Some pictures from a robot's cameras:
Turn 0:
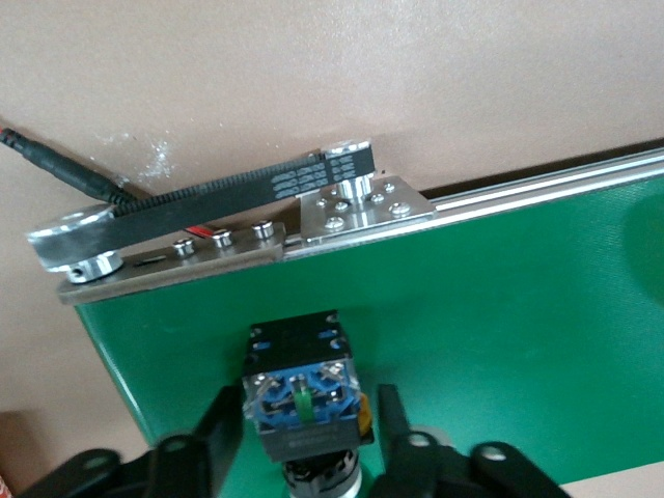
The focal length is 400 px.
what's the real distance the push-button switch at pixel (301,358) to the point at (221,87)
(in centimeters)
roughly 12.4 cm

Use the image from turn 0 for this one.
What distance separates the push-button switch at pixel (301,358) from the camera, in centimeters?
roughly 12.9 cm

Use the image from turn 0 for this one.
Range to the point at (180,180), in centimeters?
roughly 19.1 cm

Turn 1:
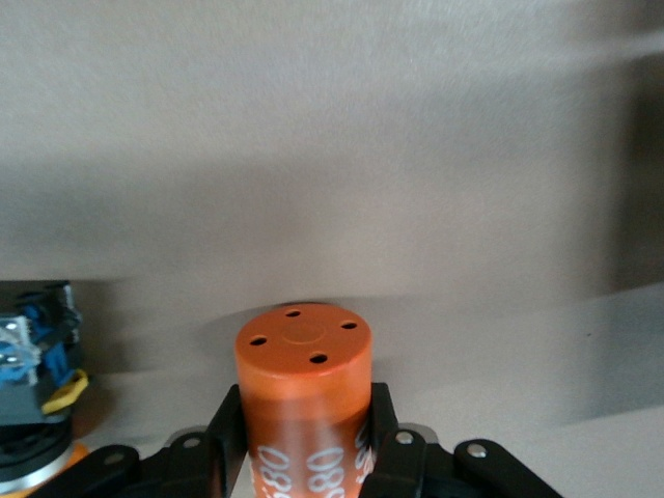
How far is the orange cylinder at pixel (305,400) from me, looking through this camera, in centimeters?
roughly 11.8 cm

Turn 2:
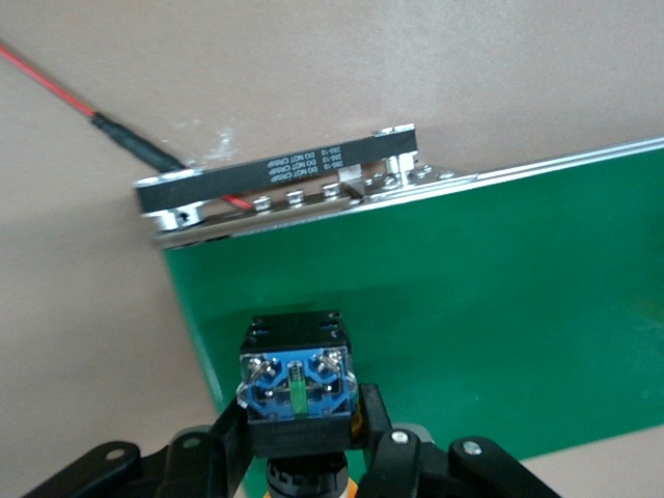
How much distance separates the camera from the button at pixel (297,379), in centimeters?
roughly 13.0 cm

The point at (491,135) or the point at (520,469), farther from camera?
the point at (491,135)

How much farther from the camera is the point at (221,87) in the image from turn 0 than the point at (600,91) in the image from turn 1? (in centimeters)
3.3 cm

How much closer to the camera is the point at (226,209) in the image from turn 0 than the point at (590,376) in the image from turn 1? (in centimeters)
4.7 cm

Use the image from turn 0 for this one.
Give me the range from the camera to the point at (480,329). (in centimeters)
roughly 15.8 cm

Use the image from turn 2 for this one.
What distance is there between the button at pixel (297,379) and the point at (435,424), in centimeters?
roughly 9.9 cm

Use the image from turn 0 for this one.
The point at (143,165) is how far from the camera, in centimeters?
roughly 18.7 cm

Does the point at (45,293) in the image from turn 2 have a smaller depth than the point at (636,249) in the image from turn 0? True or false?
false

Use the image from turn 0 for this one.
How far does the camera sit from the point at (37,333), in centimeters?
roughly 21.3 cm

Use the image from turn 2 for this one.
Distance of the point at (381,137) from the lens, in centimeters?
roughly 18.5 cm

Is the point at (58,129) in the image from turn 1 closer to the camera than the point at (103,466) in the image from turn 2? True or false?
false

